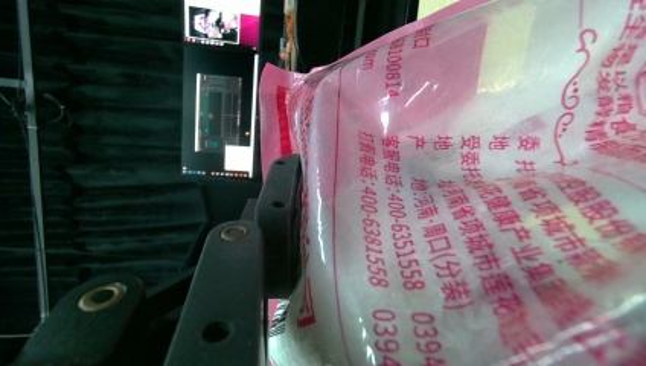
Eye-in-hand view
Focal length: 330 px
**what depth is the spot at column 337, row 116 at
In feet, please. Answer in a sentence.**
The range from the camera to the spot at column 337, row 116 is 0.3 feet.

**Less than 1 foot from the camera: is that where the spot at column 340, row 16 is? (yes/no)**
No.

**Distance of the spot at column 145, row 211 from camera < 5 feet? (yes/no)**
No.

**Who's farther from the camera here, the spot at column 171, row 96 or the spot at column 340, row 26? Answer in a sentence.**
In this photo, of the spot at column 171, row 96 and the spot at column 340, row 26, the more distant one is the spot at column 171, row 96.

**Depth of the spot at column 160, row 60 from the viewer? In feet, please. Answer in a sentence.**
Looking through the camera, the spot at column 160, row 60 is about 6.1 feet away.

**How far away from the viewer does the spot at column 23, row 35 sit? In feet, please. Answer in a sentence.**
The distance from the camera to the spot at column 23, row 35 is 5.8 feet.

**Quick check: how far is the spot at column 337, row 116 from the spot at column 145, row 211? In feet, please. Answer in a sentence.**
The distance of the spot at column 337, row 116 from the spot at column 145, row 211 is about 7.3 feet.

